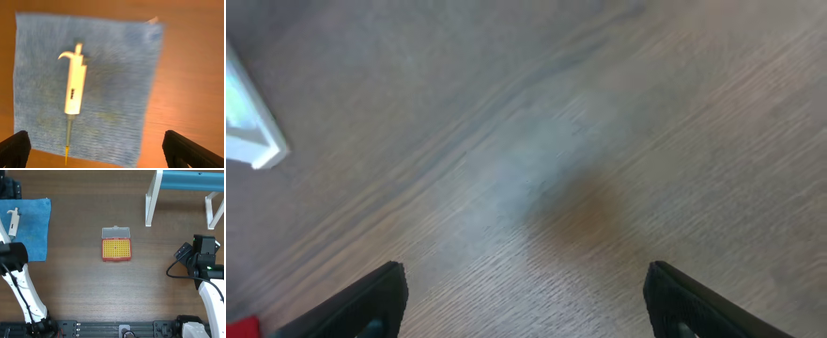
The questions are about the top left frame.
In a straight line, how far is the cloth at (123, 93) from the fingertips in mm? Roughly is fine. 227mm.
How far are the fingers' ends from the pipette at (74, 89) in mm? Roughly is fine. 208mm.
